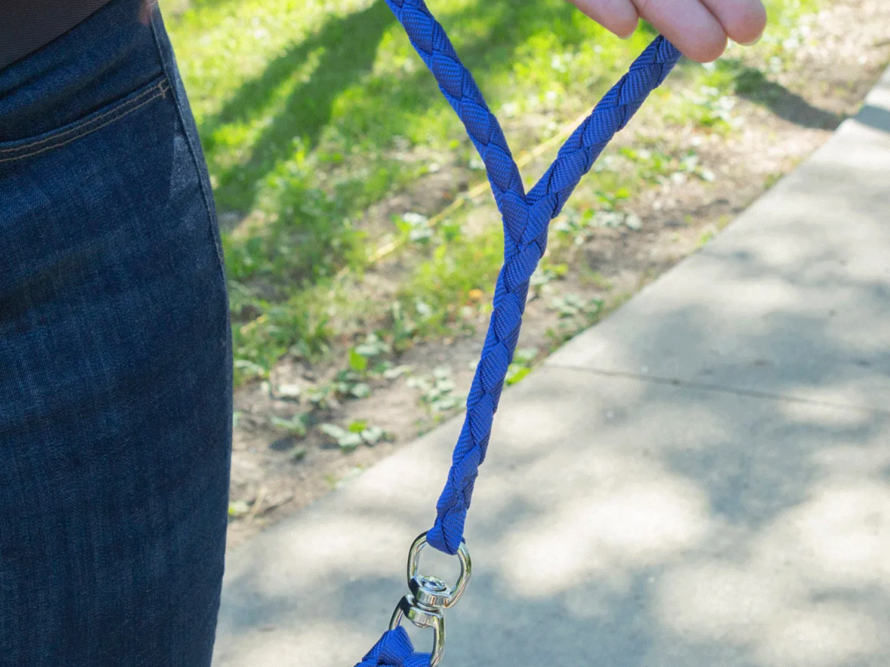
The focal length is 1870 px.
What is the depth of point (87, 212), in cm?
67.2
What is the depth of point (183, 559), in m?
0.699
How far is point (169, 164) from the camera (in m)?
0.704
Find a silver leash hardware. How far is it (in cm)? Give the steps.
Position in the image: (430, 596)
Edges: (428, 533), (430, 666)
Size in pixels = √((430 - 428)² + (666 - 533)²) = 133 px
Actual size ≈ 5.1 cm
Distance from the camera = focal length × actual size / size in pixels = 1870 × 5.1 / 133 = 71.7 cm
